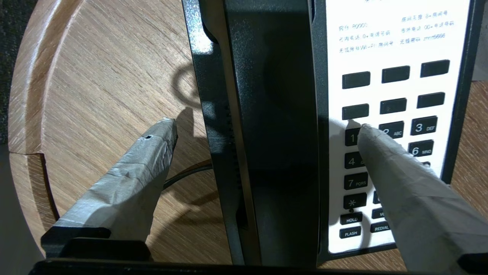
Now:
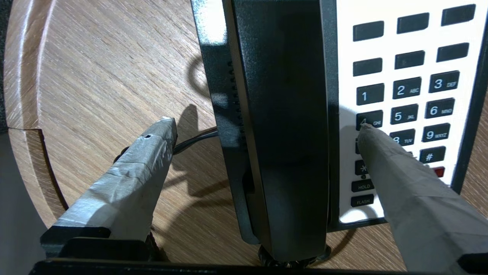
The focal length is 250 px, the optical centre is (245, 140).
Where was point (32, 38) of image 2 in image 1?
[42, 65]
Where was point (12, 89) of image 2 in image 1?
[17, 114]
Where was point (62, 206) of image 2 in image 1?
hidden
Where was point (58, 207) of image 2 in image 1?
hidden
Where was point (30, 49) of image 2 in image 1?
[38, 75]
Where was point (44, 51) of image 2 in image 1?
[53, 77]
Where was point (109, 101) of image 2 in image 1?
[115, 127]
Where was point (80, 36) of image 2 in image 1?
[90, 64]
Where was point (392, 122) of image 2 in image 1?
hidden
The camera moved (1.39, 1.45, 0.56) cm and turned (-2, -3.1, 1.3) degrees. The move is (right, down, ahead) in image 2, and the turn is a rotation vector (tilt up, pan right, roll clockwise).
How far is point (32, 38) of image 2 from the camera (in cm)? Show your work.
Same point in image 1: (42, 65)
Lens distortion: small
With the camera's turn undone = (42, 65) rotated by (2, 3.1, -1.3) degrees = (60, 63)
Parallax in x = 60 − 32 = 28 px
Pixels from centre = 60 − 245 = -185 px
Depth = (focal length × move right − pixels from centre × move ahead) / parallax = (250 × 1.39 − (-185) × 0.56) / 28 = (347.5 − (-103.6)) / 28 = 451.1 / 28 = 16.1 cm
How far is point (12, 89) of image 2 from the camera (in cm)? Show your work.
Same point in image 1: (17, 114)
Lens distortion: small
With the camera's turn undone = (17, 114) rotated by (2, 3.1, -1.3) degrees = (39, 111)
Parallax in x = 39 − 12 = 27 px
Pixels from centre = 39 − 245 = -206 px
Depth = (focal length × move right − pixels from centre × move ahead) / parallax = (250 × 1.39 − (-206) × 0.56) / 27 = (347.5 − (-115.36)) / 27 = 462.86 / 27 = 17.1 cm
